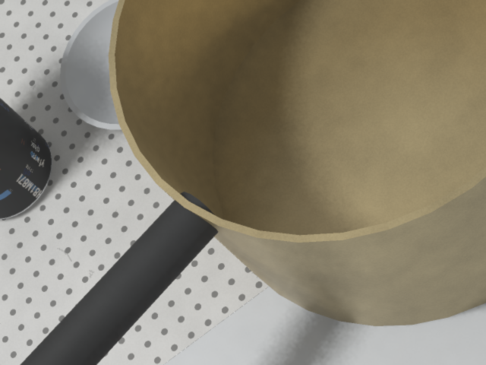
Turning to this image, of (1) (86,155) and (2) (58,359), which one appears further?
(1) (86,155)

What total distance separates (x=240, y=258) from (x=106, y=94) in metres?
0.161

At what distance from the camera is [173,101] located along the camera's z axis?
638 mm

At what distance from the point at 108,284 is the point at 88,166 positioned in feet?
0.605

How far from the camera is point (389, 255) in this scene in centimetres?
53.2

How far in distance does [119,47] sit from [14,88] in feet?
0.560

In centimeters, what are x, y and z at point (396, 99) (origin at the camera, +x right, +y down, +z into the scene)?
(7.4, -4.0, 65.7)

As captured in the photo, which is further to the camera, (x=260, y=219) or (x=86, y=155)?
(x=86, y=155)

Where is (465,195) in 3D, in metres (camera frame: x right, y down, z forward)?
(0.082, 0.005, 0.506)

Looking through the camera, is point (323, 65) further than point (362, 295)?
Yes

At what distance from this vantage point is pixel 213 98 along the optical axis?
2.232 ft

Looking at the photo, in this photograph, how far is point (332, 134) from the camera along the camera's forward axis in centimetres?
66.1

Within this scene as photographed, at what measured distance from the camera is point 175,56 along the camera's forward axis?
0.640 m

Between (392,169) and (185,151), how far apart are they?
0.098m

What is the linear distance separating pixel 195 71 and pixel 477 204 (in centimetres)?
19.1

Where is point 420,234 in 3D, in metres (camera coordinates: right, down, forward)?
(0.068, 0.020, 0.520)

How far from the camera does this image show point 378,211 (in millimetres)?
636

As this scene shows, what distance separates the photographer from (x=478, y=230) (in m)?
0.537

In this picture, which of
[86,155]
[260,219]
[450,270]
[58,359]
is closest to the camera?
[58,359]

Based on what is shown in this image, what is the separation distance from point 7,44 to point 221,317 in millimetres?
216

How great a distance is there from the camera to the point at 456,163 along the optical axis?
633 millimetres

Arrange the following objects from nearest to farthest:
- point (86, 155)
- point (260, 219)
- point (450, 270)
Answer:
point (450, 270) → point (260, 219) → point (86, 155)

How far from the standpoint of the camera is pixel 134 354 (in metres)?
0.654
